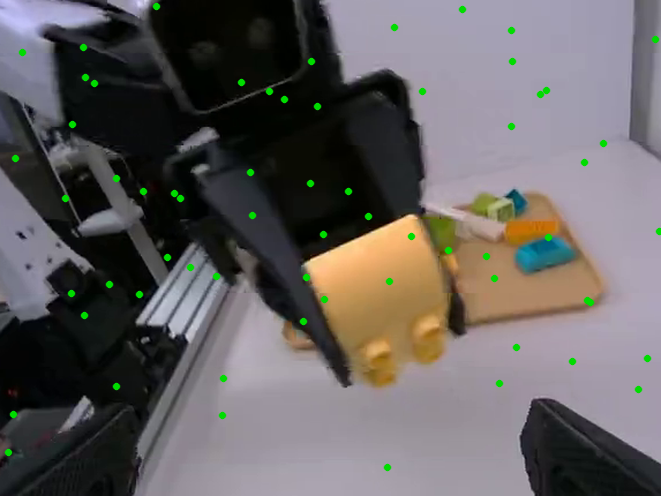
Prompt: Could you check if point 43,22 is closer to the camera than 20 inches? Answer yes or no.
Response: Yes.

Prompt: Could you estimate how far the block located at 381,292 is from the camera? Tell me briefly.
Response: Maybe 4.6 inches.

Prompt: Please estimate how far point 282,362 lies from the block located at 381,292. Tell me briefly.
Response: ~18.0 inches

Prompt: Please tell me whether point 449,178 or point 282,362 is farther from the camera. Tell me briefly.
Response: Probably point 449,178.

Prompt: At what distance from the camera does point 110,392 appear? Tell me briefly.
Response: Looks like 18.0 inches.

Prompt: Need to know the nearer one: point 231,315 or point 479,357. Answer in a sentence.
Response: Point 479,357 is closer.

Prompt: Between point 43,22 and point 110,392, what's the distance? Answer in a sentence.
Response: It's about 13.8 inches.

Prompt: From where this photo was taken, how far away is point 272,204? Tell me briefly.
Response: Maybe 6.0 inches.

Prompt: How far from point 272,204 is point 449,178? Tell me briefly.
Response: Looks like 29.0 inches.

